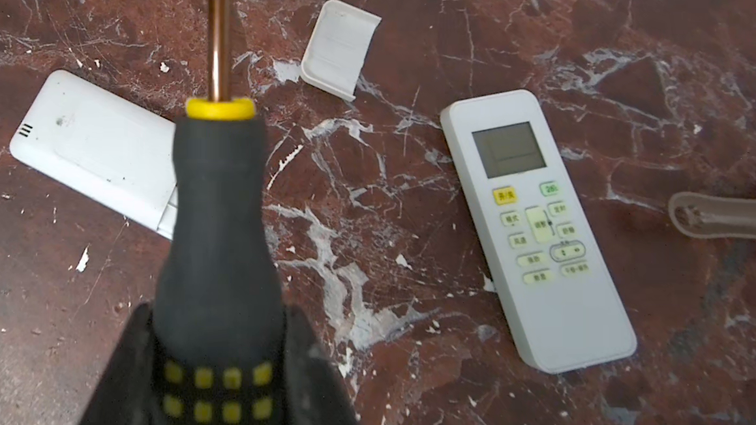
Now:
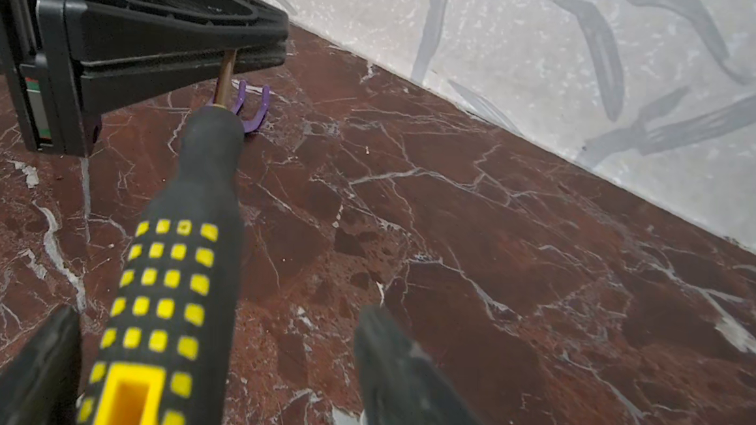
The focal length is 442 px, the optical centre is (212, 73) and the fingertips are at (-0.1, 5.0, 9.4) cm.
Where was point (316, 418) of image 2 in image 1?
[260, 75]
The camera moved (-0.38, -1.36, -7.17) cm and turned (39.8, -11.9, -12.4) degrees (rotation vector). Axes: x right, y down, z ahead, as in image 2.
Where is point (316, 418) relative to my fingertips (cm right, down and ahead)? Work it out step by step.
In image 1: (260, 75)
Lens distortion: small, but non-square pixels can throw off triangulation
Depth ~ 27.2 cm
Right of the camera ~ 6.5 cm
Down from the camera ~ 20.0 cm
Offset = (right, down, depth) - fingertips = (6.5, 20.0, 27.2) - (-0.1, 5.0, 9.4) = (6.6, 15.0, 17.8) cm
Would the fingertips close on that exact spot? no
